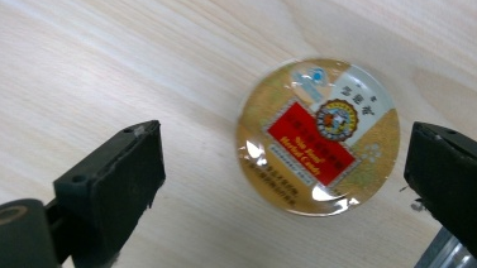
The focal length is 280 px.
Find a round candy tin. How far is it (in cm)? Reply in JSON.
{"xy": [318, 137], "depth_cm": 11.9}
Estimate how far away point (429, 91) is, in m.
0.139
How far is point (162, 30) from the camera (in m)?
0.137
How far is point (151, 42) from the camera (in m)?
0.138
